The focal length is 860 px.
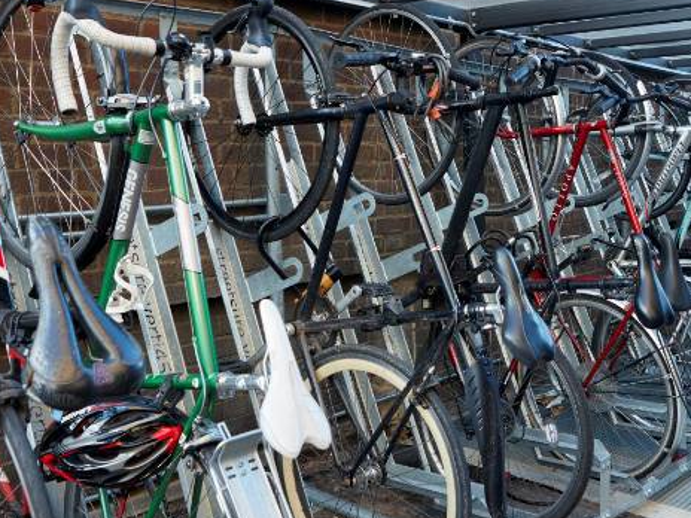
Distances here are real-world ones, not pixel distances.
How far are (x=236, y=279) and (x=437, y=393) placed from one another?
0.79 m

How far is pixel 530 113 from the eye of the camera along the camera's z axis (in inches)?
193

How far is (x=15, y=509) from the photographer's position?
6.35 ft

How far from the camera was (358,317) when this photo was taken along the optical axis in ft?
8.89

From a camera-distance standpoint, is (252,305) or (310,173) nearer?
(252,305)

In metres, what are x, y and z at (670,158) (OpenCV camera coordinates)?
(1.55, -0.48, 3.96)

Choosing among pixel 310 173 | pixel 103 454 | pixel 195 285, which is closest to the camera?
pixel 103 454

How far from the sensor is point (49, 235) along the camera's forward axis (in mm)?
1595

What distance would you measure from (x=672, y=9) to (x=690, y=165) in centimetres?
95

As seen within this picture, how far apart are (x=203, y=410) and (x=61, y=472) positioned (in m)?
0.36

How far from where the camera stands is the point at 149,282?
8.19 feet

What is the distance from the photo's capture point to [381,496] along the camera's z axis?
3.10 m

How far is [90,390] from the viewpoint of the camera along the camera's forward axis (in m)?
1.51

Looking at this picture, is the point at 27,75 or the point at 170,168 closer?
the point at 170,168

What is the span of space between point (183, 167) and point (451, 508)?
3.86 ft

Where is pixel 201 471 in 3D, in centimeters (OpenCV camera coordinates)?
(-33, 50, 209)

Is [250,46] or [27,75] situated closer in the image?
[250,46]

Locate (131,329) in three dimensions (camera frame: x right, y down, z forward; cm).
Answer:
(-84, 28, 352)

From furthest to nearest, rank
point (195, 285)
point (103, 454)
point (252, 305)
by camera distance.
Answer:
1. point (252, 305)
2. point (195, 285)
3. point (103, 454)

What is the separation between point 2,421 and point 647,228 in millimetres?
2948

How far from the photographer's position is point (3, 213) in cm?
271

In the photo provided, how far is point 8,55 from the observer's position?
3131 millimetres

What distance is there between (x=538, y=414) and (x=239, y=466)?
166 cm
